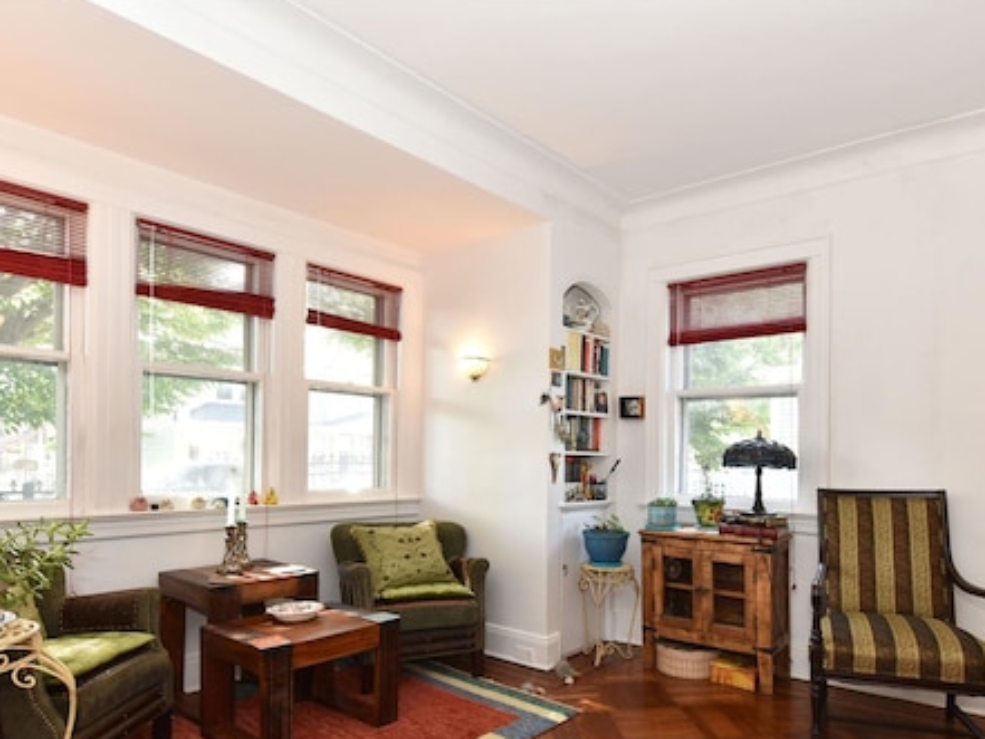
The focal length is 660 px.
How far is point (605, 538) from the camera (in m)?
3.797
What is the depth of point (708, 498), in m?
3.715
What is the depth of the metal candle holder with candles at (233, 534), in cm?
310.0
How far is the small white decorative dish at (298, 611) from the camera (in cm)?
283.2
